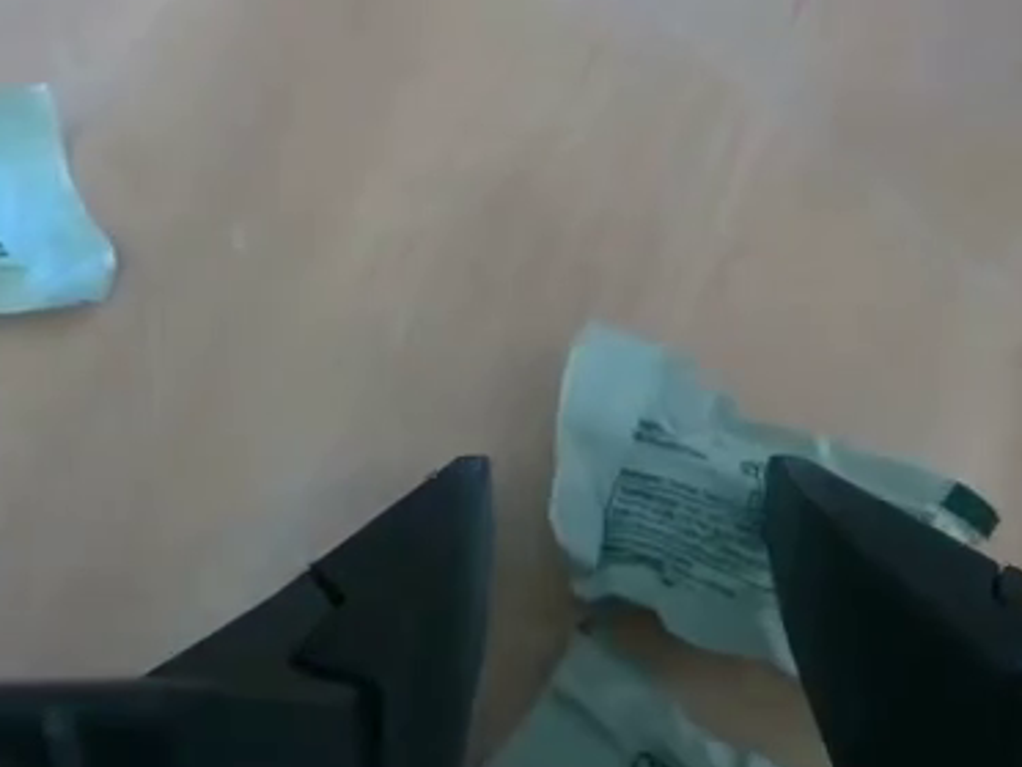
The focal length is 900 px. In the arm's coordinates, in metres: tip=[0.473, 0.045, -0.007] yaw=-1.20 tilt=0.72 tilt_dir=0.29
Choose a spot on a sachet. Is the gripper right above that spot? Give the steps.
Sachet: pixel (721, 515)
Where the gripper would land: (648, 506)
Error right in the image: about 0.008 m
Error up in the image: about -0.001 m
Image right, in the arm's axes = (cos(yaw), sin(yaw)) = (cos(-1.20), sin(-1.20)) = (0.362, -0.932)
Image up, in the arm's axes = (-sin(yaw), cos(yaw)) = (0.932, 0.362)
Move = error right * image right + error up * image up = 0.008 * (0.362, -0.932) + (-0.001) * (0.932, 0.362) = (0.002, -0.008) m
Target = tip + move = (0.473, 0.045) + (0.002, -0.008) = (0.475, 0.037) m
Length of the move = sqrt(0.002^2 + (-0.008)^2) = 0.008 m
Lined up (within 0.02 m)? 0.008 < 0.02, so yes
